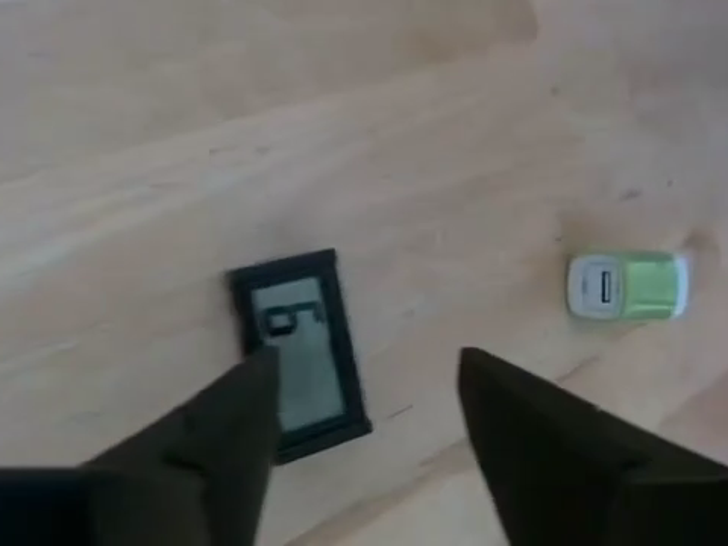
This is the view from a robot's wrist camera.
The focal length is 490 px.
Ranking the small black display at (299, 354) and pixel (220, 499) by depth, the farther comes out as the small black display at (299, 354).
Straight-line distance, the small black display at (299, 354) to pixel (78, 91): 98 millimetres.
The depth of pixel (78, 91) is 131 millimetres.
